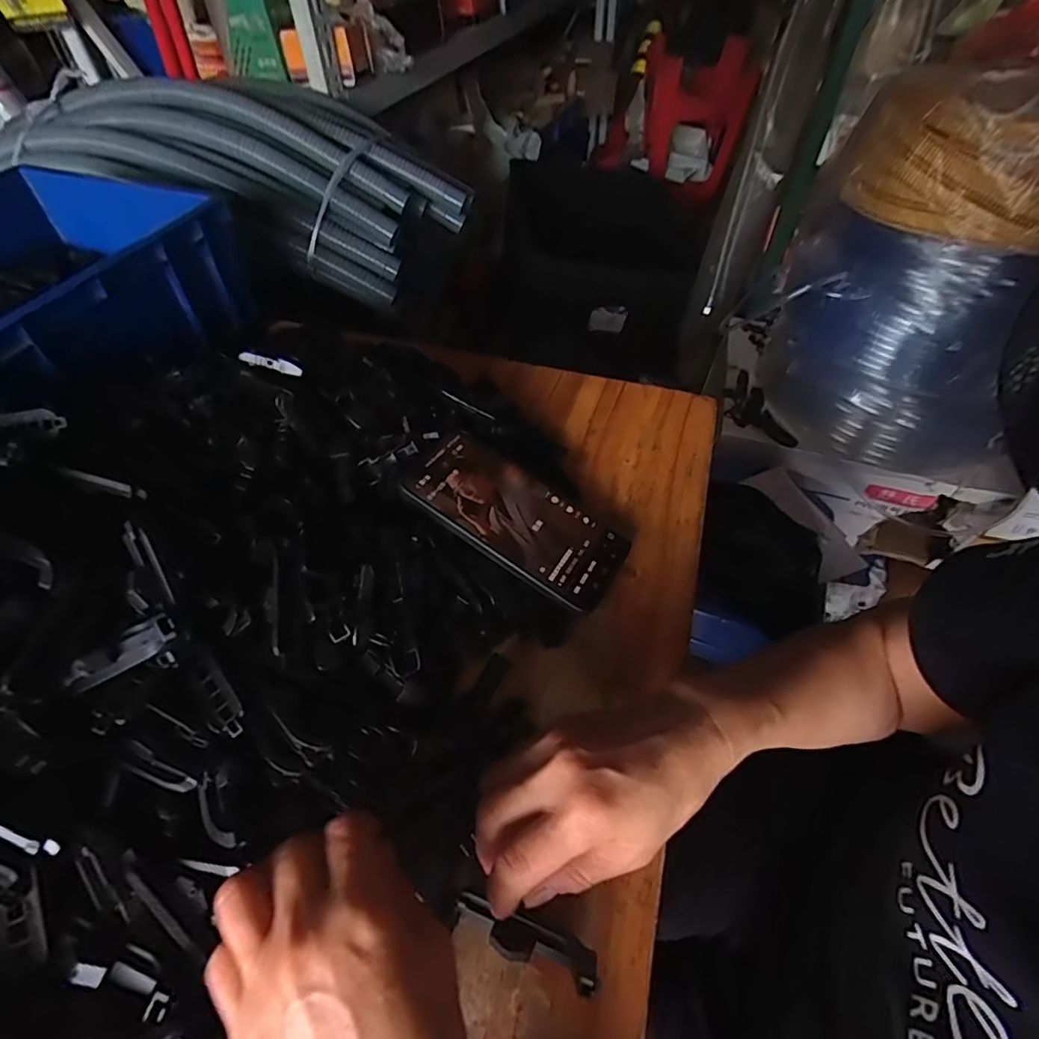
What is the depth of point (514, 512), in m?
0.393
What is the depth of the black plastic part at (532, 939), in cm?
25.2
